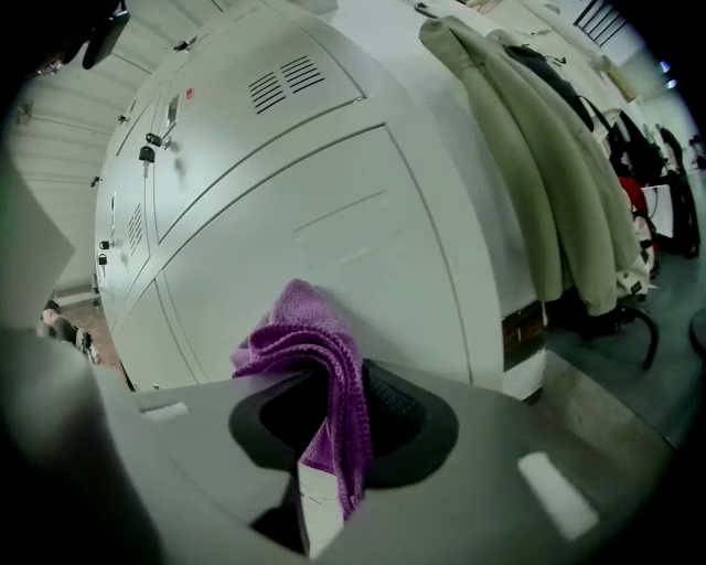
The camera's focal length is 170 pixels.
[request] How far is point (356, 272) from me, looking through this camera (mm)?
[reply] Roughly 111 mm
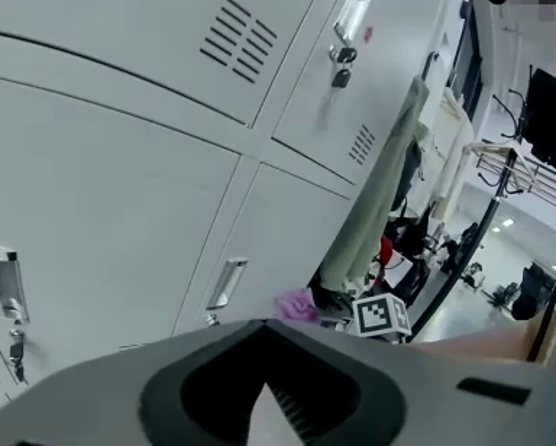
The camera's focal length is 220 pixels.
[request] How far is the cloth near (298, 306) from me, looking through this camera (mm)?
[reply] Roughly 423 mm
